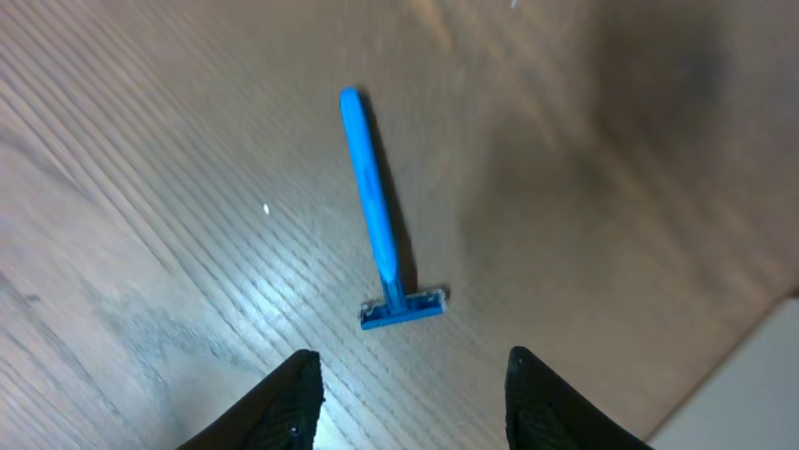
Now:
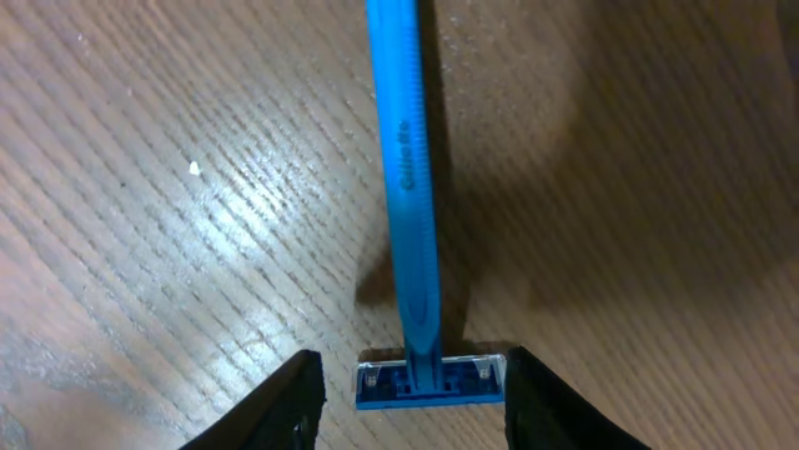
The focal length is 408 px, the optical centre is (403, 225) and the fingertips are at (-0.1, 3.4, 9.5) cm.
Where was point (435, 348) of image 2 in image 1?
[397, 278]
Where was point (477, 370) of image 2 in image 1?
[427, 298]
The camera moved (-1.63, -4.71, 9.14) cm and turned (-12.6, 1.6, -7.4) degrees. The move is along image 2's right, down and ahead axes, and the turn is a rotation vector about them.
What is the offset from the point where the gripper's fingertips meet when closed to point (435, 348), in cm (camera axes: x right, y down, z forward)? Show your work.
In image 1: (397, 278)
Lens distortion: small
Without the rotation = (397, 278) rotated by (12.6, -1.6, 7.4) degrees = (385, 186)
Disparity in y = 186 - 348 = -162 px
Pixels from centre = 186 - 225 = -39 px
Depth = (focal length × move down - pixels from centre × move ahead) / disparity = (408 × (-4.71) - (-39) × 9.14) / (-162) = (-1921.68 - (-356.46)) / (-162) = -1565.22 / (-162) = 9.7 cm
Right of the camera = (x - centre x) × depth / focal length = (435 - 403) × 9.7 / 408 = 0.8 cm
Down from the camera = (y - centre y) × depth / focal length = (348 - 225) × 9.7 / 408 = 2.9 cm
From the fingertips = (right, down, depth) - fingertips = (0.8, 2.9, 9.7) - (-0.1, 3.4, 9.5) = (0.9, -0.5, 0.2) cm
Would the fingertips close on that exact spot? yes
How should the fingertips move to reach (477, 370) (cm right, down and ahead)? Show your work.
In image 1: (427, 298)
Lens distortion: small
Without the rotation = (427, 298) rotated by (12.6, -1.6, 7.4) degrees = (412, 209)
Disparity in y = 209 - 370 = -161 px
Pixels from centre = 209 - 225 = -16 px
Depth = (focal length × move down - pixels from centre × move ahead) / disparity = (408 × (-4.71) - (-16) × 9.14) / (-161) = (-1921.68 - (-146.24)) / (-161) = -1775.44 / (-161) = 11.0 cm
Right of the camera = (x - centre x) × depth / focal length = (477 - 403) × 11.0 / 408 = 2.0 cm
Down from the camera = (y - centre y) × depth / focal length = (370 - 225) × 11.0 / 408 = 3.9 cm
From the fingertips = (right, down, depth) - fingertips = (2.0, 3.9, 11.0) - (-0.1, 3.4, 9.5) = (2.1, 0.5, 1.5) cm
Would the fingertips close on that exact spot? maybe
